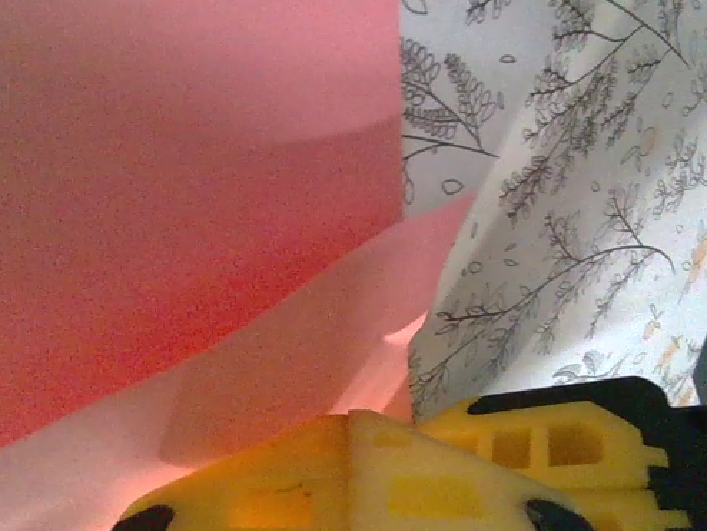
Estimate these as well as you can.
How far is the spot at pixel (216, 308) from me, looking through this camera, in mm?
About 85 mm.
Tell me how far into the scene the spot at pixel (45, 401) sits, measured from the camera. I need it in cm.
It's roughly 7.2 cm from the lens.
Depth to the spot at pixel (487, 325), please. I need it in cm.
About 14.0 cm from the camera.
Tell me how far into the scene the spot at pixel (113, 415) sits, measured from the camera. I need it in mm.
About 80 mm from the camera.
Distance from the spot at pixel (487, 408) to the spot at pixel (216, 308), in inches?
Approximately 2.6 in.
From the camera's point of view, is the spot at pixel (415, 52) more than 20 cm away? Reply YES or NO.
NO
